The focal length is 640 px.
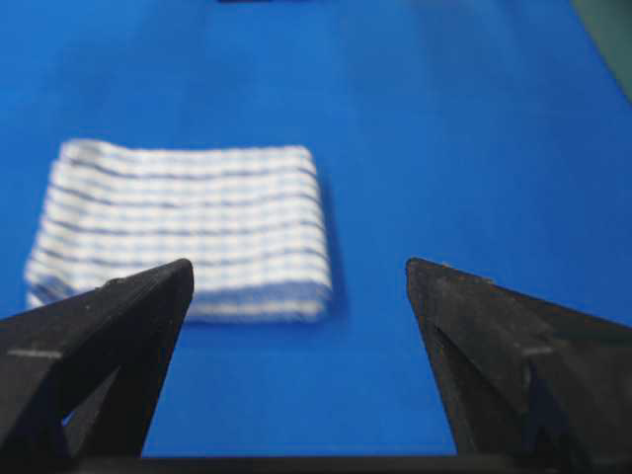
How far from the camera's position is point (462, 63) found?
60.8 cm

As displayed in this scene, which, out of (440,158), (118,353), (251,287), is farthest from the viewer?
(440,158)

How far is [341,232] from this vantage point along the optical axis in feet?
1.399

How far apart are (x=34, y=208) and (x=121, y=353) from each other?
343 millimetres

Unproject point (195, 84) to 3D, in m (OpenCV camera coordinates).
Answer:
(-0.098, -0.136, 0.540)

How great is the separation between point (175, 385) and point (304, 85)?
31.4 centimetres

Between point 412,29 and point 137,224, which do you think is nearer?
point 137,224

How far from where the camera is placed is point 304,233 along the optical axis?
0.398 metres

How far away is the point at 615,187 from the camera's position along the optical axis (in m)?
0.489

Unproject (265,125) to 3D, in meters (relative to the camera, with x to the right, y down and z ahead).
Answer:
(-0.037, -0.095, 0.507)

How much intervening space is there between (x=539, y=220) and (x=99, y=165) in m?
0.306

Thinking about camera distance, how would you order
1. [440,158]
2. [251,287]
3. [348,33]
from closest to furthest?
[251,287] < [440,158] < [348,33]

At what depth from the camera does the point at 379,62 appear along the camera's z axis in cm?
59.6

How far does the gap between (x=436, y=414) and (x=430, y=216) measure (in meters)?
0.155

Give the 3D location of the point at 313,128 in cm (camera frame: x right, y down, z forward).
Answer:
(0.1, -9.3, 50.9)

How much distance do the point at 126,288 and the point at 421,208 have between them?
351 millimetres

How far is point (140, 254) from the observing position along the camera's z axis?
38.9 centimetres

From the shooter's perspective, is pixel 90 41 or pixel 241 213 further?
pixel 90 41

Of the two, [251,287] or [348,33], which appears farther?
[348,33]

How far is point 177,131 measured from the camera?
1.609ft

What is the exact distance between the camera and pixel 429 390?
13.57 inches

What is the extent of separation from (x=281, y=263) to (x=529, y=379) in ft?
0.968

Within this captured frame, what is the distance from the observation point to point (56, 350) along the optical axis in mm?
87
